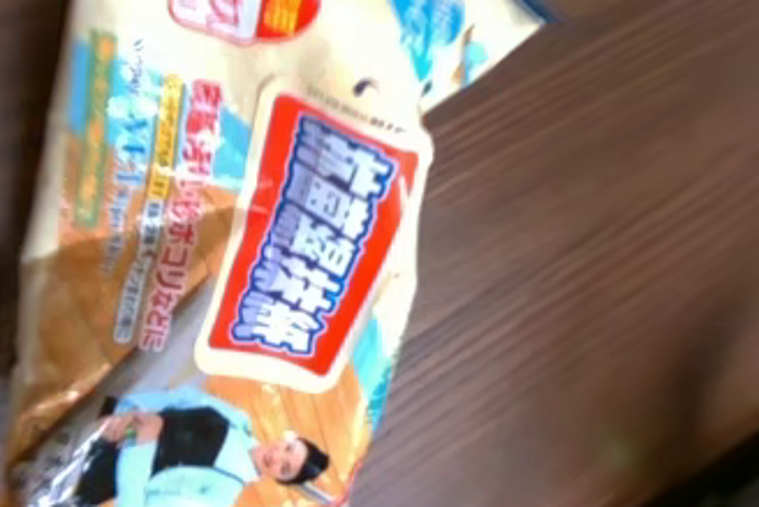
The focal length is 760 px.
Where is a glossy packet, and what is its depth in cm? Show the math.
Position in the image: (292, 10)
Edge pixels: (39, 178), (414, 253)
Span in the image = sqrt((414 - 39)^2 + (253 - 178)^2) = 382 px
True span ≈ 10.3 cm
Distance = focal length * true span / span in the image = 760 * 10.3 / 382 = 20.5 cm
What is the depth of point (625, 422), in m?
0.399
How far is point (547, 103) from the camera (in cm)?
27.9
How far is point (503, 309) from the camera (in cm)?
31.8
